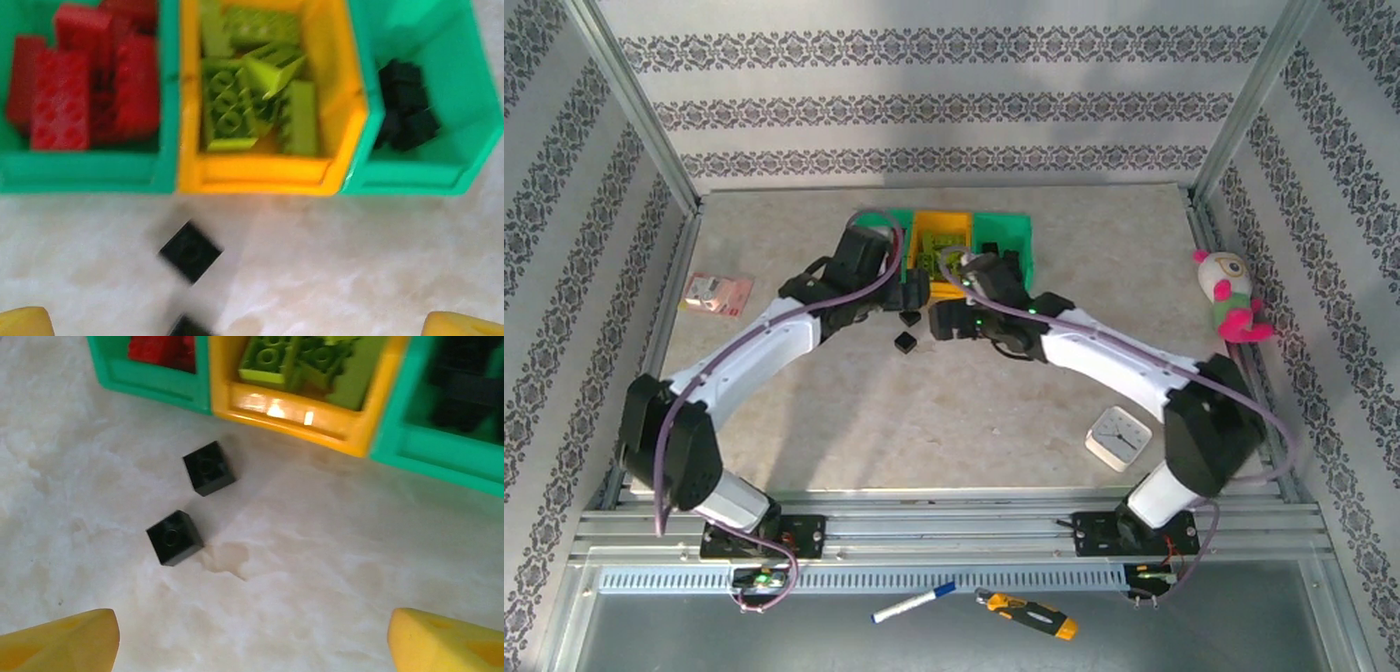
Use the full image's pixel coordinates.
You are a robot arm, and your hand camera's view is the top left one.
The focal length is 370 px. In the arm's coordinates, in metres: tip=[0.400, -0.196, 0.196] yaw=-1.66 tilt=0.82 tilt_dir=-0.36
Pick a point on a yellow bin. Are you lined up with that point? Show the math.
Yellow bin: at (333, 78)
Spot straight below the gripper: (163, 322)
Offset right in the image ≈ 0.103 m
Offset up in the image ≈ 0.169 m
Image right, in the arm's axes = (cos(yaw), sin(yaw)) = (cos(-1.66), sin(-1.66)) = (-0.089, -0.996)
Image up, in the arm's axes = (-sin(yaw), cos(yaw)) = (0.996, -0.089)
Move = offset right × image right + offset up × image up = 0.103 × (-0.089, -0.996) + 0.169 × (0.996, -0.089) = (0.159, -0.118) m
Goal = tip + move = (0.400, -0.196) + (0.159, -0.118) = (0.559, -0.314) m
Distance to move = √(0.159² + (-0.118)²) = 0.198 m
Lined up (within 0.02 m)? 0.198 ≥ 0.02, so no
